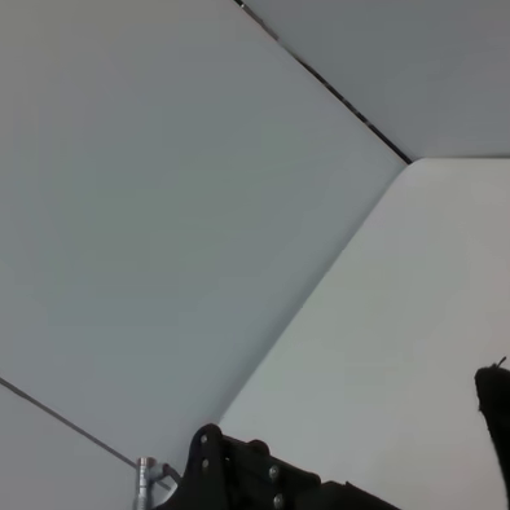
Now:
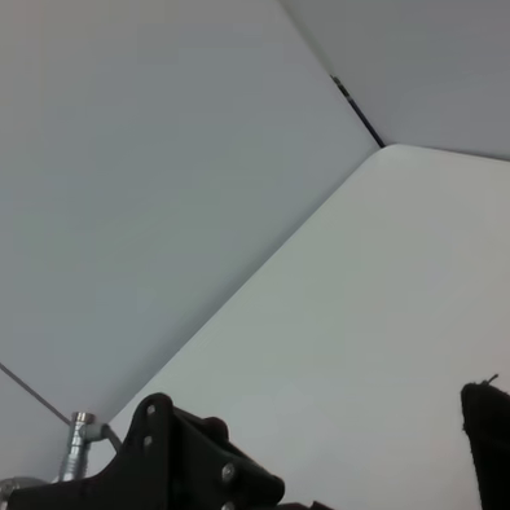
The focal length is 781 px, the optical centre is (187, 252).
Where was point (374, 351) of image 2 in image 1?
[427, 361]
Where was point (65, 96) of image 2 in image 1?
[98, 169]
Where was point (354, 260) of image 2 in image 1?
[396, 277]
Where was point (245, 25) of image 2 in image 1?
[254, 74]
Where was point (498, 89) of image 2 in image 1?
[502, 93]
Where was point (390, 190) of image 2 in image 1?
[421, 204]
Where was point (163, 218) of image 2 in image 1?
[208, 265]
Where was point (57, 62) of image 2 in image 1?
[86, 140]
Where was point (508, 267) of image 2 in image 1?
out of view
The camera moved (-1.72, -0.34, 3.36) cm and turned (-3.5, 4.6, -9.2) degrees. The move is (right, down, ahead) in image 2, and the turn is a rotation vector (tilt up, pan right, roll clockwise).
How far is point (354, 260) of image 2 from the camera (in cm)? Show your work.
Same point in image 1: (396, 277)
Lens distortion: small
Without the rotation = (396, 277) rotated by (3.5, -4.6, 9.2) degrees = (327, 257)
Shift in x = 327 − 354 = -27 px
Pixels from centre = 327 − 187 = 140 px
Depth = (focal length × move right − pixels from centre × move ahead) / shift = (781 × (-1.72) − 140 × 3.36) / (-27) = (-1343.32 − 470.4) / (-27) = -1813.72 / (-27) = 67.2 cm
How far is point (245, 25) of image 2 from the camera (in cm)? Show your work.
Same point in image 1: (254, 74)
Lens distortion: small
Without the rotation = (254, 74) rotated by (3.5, -4.6, 9.2) degrees = (224, 32)
Shift in x = 224 − 245 = -21 px
Pixels from centre = 224 − 187 = 37 px
Depth = (focal length × move right − pixels from centre × move ahead) / shift = (781 × (-1.72) − 37 × 3.36) / (-21) = (-1343.32 − 124.32) / (-21) = -1467.64 / (-21) = 69.9 cm
